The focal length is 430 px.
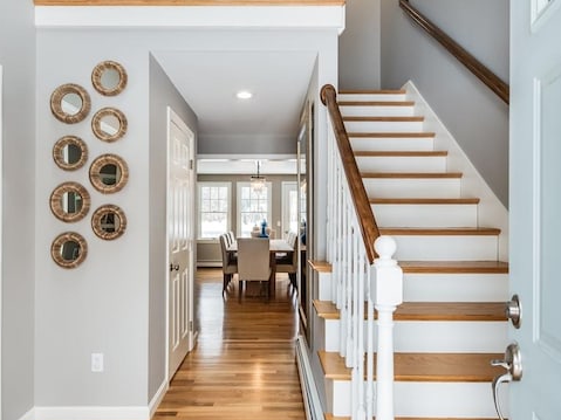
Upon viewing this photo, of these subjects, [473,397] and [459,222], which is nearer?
[473,397]

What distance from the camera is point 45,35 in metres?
2.59

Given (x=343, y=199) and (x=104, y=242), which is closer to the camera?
(x=343, y=199)

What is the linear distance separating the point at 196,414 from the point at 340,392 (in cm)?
144

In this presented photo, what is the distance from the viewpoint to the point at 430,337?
6.23 ft

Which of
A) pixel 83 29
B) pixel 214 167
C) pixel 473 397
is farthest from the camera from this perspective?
pixel 214 167

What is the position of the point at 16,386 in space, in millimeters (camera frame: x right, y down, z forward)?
(-1505, 1009, 2409)

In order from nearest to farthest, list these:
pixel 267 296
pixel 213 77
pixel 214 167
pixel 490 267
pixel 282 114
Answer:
pixel 490 267 → pixel 213 77 → pixel 282 114 → pixel 267 296 → pixel 214 167

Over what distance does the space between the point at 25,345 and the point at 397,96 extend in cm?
350

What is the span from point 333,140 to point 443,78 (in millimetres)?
1487

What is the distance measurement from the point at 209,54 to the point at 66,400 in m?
2.33

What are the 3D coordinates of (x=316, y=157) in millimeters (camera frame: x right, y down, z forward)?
(230, -337, 2759)

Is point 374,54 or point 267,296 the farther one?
point 267,296

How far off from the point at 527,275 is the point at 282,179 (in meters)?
9.82

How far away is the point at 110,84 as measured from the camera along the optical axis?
262cm

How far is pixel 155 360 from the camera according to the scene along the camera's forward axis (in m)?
2.82

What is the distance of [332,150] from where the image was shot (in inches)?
91.8

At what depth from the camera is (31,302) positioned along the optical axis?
8.33 feet

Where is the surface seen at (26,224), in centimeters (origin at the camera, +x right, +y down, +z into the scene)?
(-150, 8, 249)

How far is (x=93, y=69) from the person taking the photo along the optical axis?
261cm

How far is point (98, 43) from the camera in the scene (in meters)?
2.62

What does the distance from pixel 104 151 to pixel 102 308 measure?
96 centimetres

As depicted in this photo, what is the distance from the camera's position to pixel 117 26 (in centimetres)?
259
